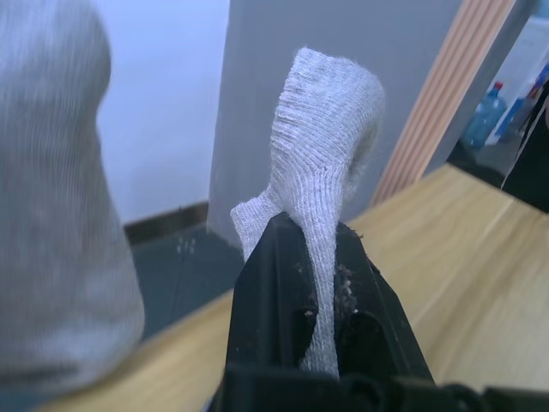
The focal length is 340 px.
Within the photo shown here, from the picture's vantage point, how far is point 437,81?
1.552 ft

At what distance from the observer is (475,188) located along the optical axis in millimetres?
481

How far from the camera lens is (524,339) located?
282mm

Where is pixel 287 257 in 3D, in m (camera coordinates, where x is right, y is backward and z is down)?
(0.004, -0.069, 0.011)

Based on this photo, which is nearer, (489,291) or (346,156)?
(346,156)

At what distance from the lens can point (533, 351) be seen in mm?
273

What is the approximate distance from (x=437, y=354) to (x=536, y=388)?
0.228ft

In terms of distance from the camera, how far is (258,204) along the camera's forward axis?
101 mm

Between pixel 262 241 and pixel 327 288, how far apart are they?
17 mm

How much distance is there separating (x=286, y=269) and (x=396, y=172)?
524 millimetres

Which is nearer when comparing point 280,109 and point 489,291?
point 280,109

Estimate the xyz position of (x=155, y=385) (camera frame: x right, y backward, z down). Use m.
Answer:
(-0.075, -0.228, 0.122)

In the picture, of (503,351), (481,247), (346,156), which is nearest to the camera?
(346,156)

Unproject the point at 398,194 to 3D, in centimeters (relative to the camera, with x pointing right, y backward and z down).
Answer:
(17.2, -44.9, -1.3)

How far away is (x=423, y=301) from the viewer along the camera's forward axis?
0.306 meters

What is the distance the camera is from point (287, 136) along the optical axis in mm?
91

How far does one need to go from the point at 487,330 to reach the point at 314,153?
0.970ft

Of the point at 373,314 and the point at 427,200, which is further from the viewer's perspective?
the point at 427,200

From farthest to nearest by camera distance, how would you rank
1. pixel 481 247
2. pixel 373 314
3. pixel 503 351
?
pixel 481 247 → pixel 503 351 → pixel 373 314

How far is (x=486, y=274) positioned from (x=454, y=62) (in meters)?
0.291

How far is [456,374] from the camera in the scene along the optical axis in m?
0.256

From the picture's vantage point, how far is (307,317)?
62 mm

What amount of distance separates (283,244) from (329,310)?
16 mm
